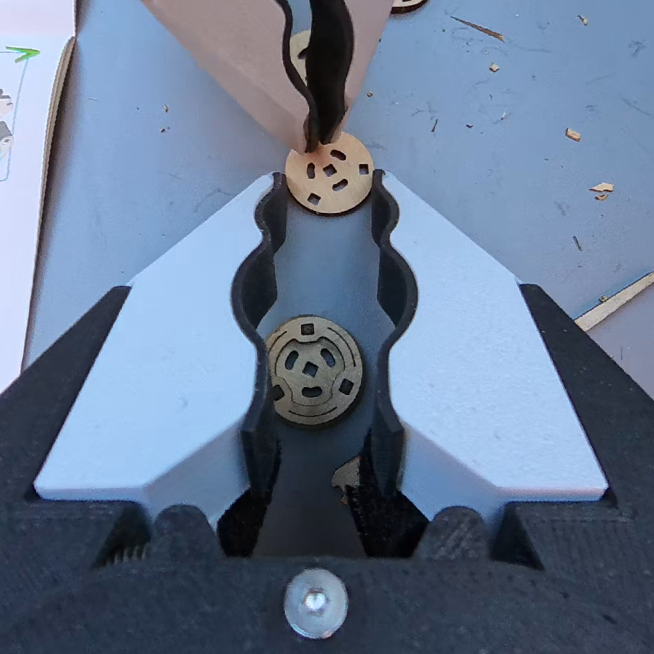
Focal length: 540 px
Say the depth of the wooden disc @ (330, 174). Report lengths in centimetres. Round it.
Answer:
15 cm
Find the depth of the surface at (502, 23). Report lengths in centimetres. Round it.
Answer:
16 cm
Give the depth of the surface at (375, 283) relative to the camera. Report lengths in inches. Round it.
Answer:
6 in
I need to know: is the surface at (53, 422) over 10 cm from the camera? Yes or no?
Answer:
no
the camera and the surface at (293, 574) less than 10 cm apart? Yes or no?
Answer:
yes
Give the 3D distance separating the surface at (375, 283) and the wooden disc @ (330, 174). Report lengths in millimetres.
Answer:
35 mm
